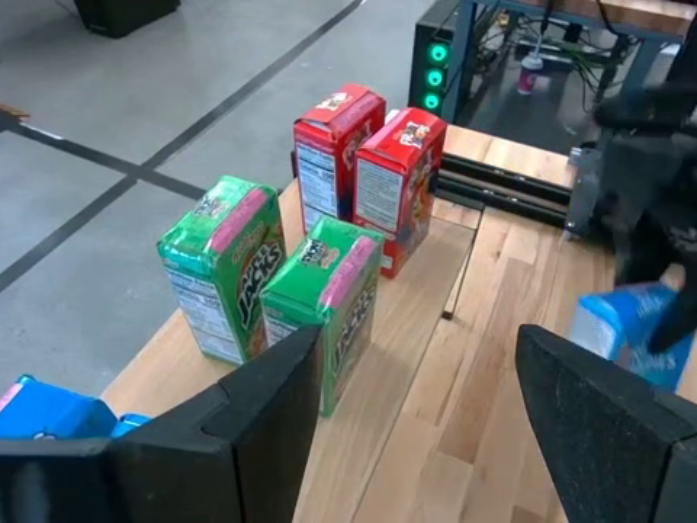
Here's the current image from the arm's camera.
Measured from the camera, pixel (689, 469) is 5.1 centimeters away.
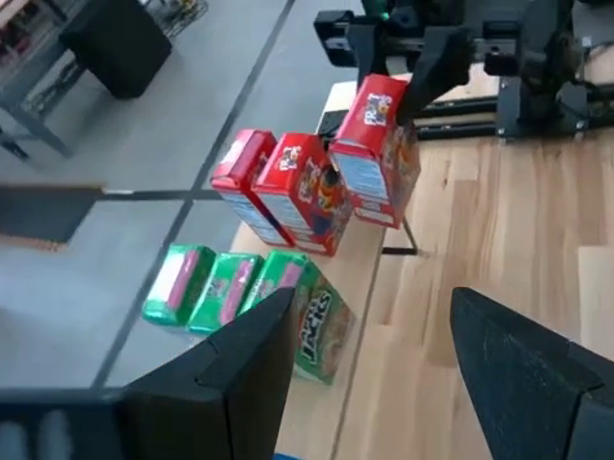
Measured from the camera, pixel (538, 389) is 6.4 centimeters away.
